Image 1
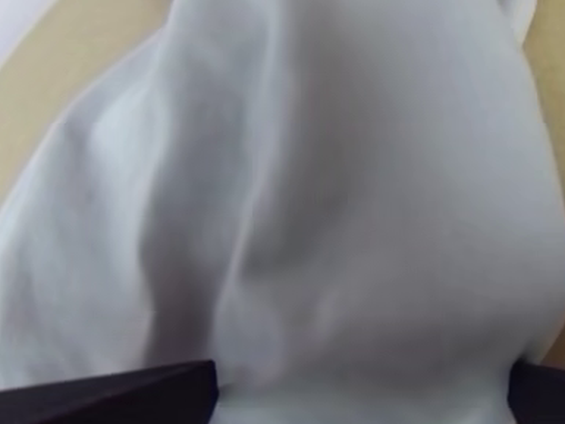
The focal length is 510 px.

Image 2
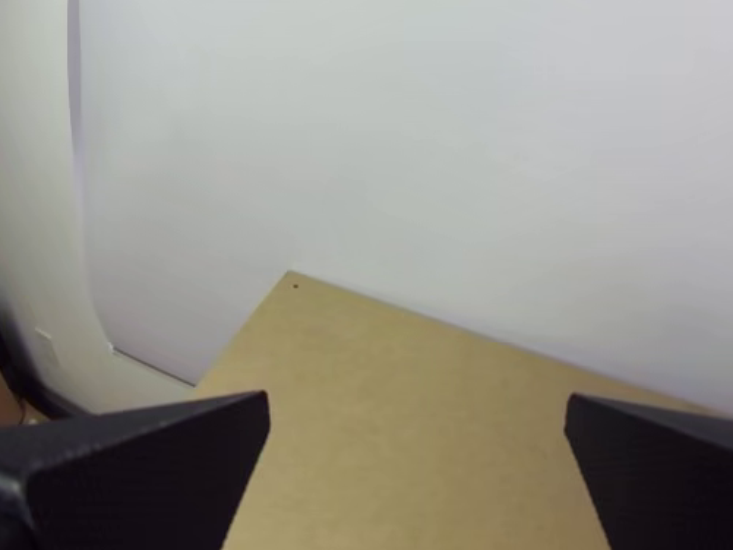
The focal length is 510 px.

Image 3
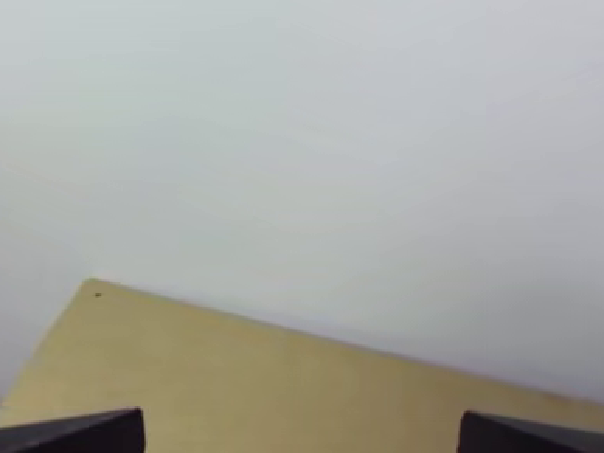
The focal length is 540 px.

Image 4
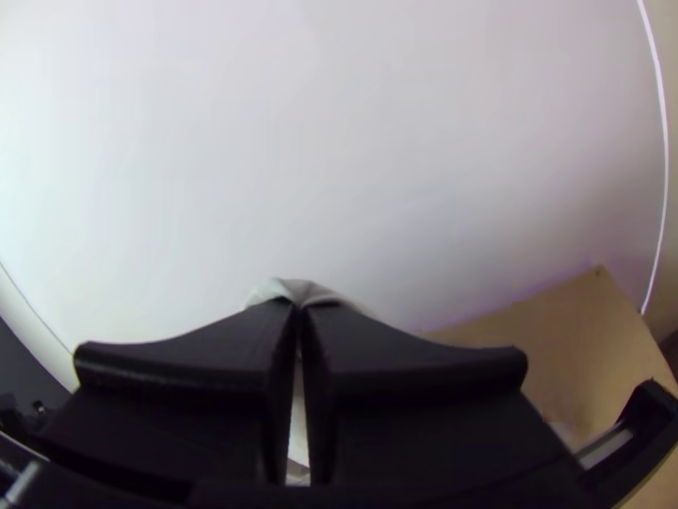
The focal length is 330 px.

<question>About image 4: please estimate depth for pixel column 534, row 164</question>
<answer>Around 431 millimetres.</answer>
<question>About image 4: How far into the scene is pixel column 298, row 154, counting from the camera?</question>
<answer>Around 445 millimetres.</answer>
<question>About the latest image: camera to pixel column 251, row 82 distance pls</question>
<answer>Around 389 millimetres.</answer>
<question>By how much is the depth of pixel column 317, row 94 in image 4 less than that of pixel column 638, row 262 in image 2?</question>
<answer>126 millimetres.</answer>
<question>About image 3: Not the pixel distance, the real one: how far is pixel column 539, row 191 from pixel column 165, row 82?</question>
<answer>Around 385 millimetres.</answer>
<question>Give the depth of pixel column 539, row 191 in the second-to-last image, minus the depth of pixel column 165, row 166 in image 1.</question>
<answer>372 millimetres.</answer>
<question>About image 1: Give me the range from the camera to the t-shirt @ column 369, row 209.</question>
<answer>Around 119 millimetres.</answer>
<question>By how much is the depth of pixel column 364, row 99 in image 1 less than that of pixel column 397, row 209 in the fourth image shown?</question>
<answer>358 millimetres.</answer>
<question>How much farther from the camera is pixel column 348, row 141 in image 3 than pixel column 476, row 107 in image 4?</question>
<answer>114 millimetres.</answer>
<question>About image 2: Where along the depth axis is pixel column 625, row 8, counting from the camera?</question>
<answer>Around 385 millimetres.</answer>
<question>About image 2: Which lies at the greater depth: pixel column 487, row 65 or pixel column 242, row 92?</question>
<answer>Pixel column 242, row 92.</answer>
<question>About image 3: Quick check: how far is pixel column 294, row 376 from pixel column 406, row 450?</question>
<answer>Around 143 millimetres.</answer>
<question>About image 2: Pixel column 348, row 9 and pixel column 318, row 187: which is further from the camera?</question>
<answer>Pixel column 318, row 187.</answer>
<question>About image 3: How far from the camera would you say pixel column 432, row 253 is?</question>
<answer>Around 560 millimetres.</answer>
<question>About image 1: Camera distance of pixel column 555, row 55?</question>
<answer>Around 173 millimetres.</answer>
